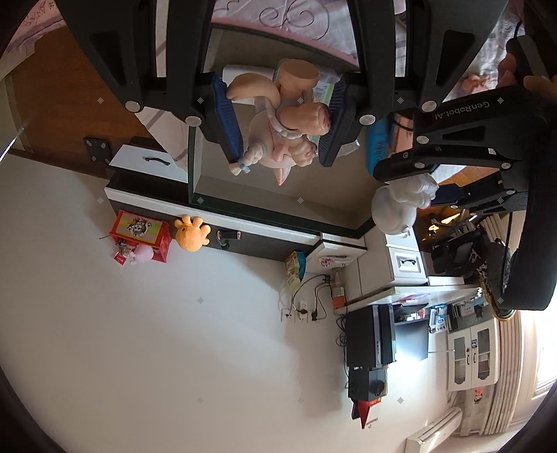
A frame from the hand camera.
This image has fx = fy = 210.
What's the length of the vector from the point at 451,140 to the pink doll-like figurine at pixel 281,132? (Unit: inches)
Close to 3.7 inches.
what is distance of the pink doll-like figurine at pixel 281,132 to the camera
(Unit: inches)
Roughly 4.0 inches from the viewpoint.
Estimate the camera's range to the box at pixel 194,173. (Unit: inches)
Around 10.4 inches.
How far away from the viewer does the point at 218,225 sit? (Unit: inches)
The point at 218,225 sits about 40.5 inches away.
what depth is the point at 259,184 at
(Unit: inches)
Somewhere near 13.0 inches.
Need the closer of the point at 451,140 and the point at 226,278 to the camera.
The point at 451,140, I think.
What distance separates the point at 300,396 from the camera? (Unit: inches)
The depth is 36.9 inches.
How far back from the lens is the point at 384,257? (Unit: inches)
It's roughly 39.9 inches from the lens.
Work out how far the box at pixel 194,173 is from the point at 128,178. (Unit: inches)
The distance is about 38.3 inches.
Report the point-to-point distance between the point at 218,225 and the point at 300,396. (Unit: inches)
Best guess: 44.1 inches.
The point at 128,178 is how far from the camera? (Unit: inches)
Maybe 36.1 inches.
